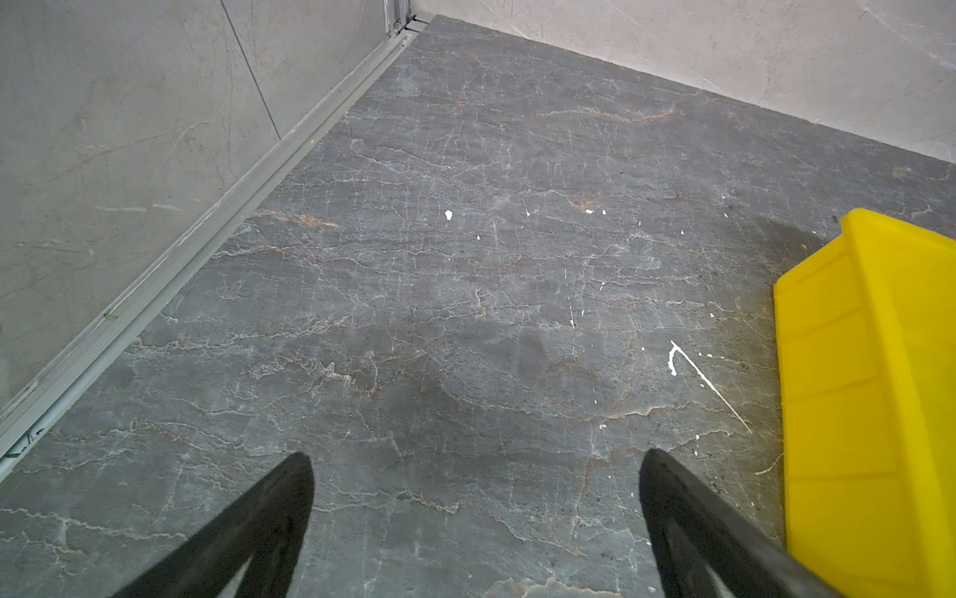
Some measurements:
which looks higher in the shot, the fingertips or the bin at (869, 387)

The bin at (869, 387).

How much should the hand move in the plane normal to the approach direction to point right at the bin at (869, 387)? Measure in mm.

Right by 207 millimetres, down by 33 millimetres.

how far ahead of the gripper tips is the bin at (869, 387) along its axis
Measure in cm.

Approx. 7.1 centimetres.

